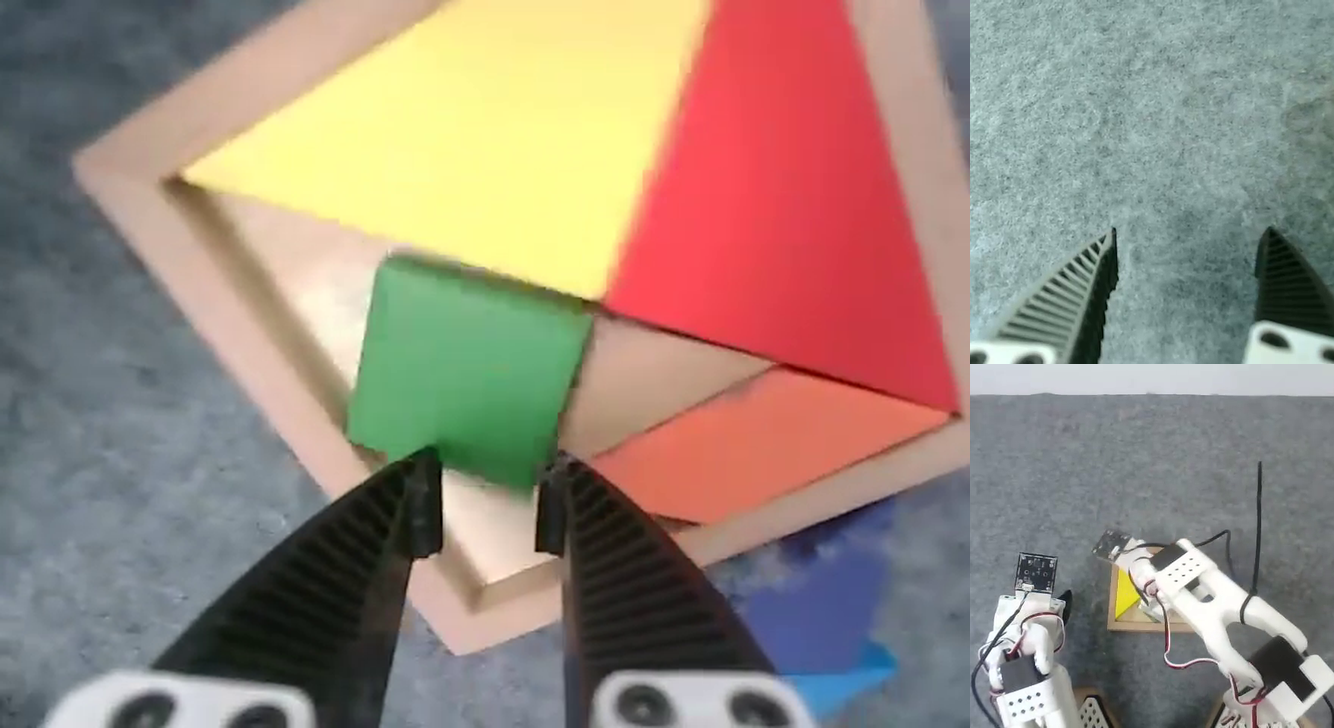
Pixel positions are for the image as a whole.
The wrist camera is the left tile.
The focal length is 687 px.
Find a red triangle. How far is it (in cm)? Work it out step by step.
Location: (771, 198)
Opposite edges: (777, 362), (867, 70)
Apparent size = √((867 − 777)² + (362 − 70)²) = 306 px
Real size ≈ 4.7 cm
Depth = focal length × real size ÷ apparent size = 687 × 4.7 ÷ 306 = 10.6 cm
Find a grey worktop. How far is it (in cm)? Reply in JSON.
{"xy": [91, 455], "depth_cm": 13.5}
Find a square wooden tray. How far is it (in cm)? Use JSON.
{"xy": [227, 302], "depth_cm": 11.5}
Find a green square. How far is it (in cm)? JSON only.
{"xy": [461, 371], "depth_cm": 11.8}
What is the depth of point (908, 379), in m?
0.12
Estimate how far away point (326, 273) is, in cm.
11.8
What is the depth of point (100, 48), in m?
0.11
